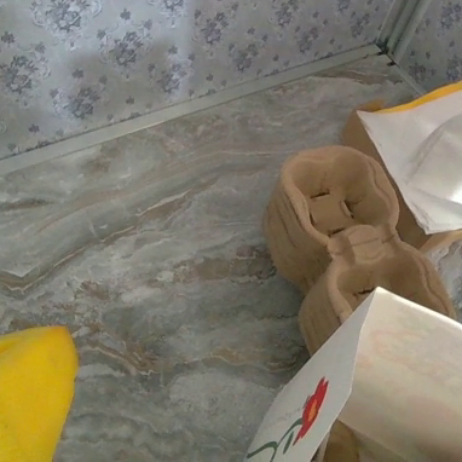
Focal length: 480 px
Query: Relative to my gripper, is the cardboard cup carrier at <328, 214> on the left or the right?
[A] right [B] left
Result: [A] right
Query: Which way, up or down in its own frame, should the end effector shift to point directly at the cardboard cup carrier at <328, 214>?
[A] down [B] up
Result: [A] down
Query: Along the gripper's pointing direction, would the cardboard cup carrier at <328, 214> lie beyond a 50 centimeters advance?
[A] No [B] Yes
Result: [A] No
